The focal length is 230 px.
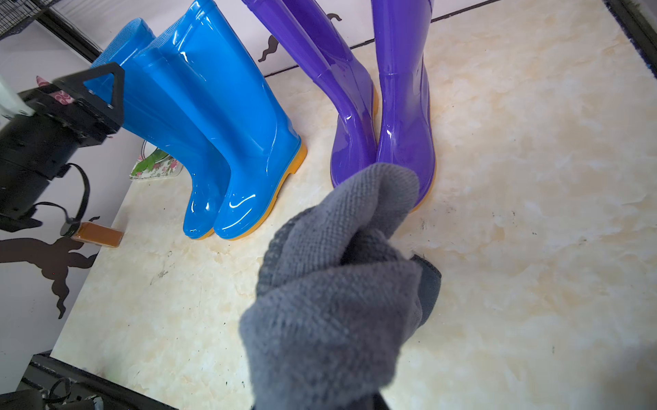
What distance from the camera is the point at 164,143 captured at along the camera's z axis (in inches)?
16.06

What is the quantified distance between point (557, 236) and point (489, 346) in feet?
0.479

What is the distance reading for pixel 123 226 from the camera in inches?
25.02

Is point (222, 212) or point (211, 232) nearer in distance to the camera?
point (222, 212)

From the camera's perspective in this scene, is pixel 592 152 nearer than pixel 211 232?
Yes

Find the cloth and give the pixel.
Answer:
[337,284]

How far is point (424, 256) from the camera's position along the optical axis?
1.039ft

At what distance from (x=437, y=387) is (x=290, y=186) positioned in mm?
358

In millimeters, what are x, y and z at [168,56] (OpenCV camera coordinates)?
(-201, -174, 302)

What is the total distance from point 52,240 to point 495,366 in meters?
0.957

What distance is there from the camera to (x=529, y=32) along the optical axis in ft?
1.314

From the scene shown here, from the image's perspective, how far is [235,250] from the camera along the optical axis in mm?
448

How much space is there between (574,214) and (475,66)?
280 millimetres

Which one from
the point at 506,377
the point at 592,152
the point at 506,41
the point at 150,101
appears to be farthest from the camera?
the point at 506,41

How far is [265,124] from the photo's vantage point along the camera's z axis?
397 mm

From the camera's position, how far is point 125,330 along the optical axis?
1.547 ft

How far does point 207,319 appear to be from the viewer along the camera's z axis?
0.410 m

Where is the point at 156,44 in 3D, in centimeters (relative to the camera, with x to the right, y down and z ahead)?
(-21.7, -19.0, 30.4)
